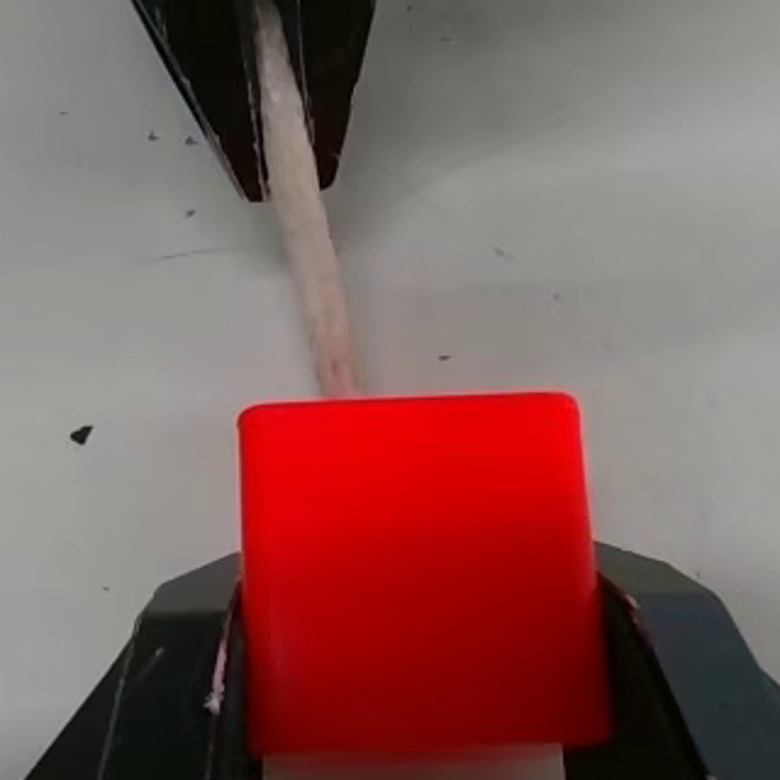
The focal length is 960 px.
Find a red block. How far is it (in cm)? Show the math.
Pixel: (420, 566)
Endpoints: (410, 394), (432, 755)
Apparent size = √((432 - 410)² + (755 - 394)²) = 362 px
True size ≈ 2.9 cm
Distance from the camera = focal length × true size / apparent size = 960 × 2.9 / 362 = 7.7 cm
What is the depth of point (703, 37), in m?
0.12
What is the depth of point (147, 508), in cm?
10.6
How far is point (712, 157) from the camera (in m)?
0.12
